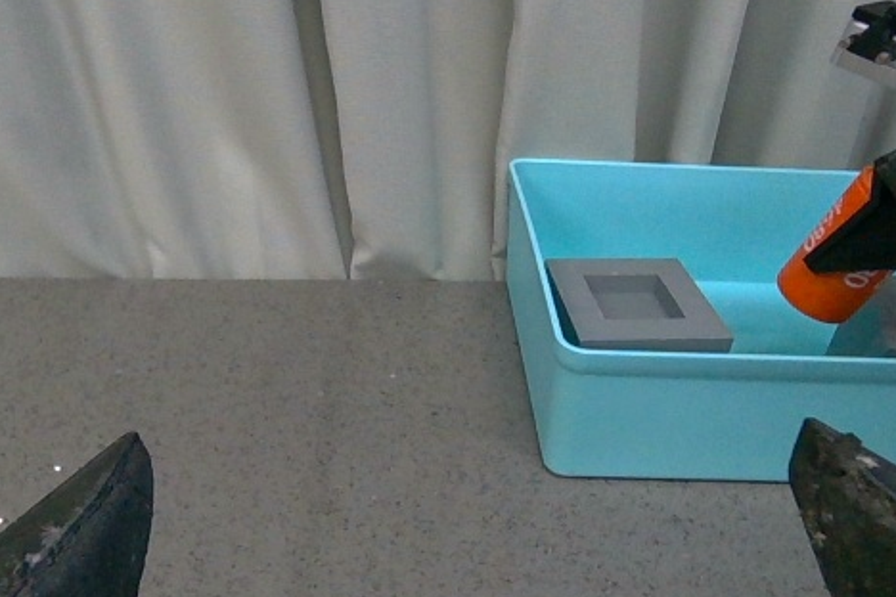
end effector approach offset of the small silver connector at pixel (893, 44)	30.1 cm
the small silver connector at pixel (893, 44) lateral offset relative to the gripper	Right by 23.3 cm
